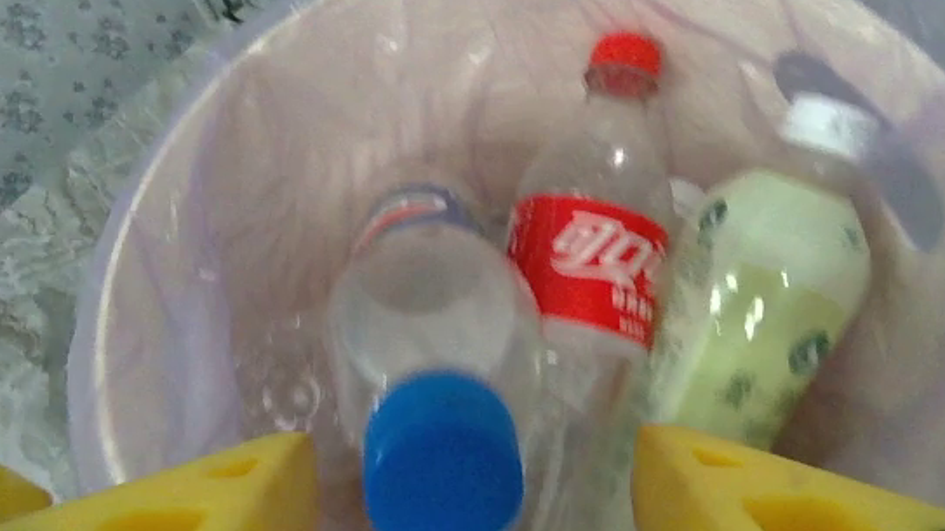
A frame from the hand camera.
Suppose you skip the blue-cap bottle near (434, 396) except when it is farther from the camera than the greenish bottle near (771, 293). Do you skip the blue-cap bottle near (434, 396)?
Yes
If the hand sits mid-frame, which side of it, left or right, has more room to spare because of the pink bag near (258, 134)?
Right
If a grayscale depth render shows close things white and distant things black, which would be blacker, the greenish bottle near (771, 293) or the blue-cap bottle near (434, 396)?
The greenish bottle
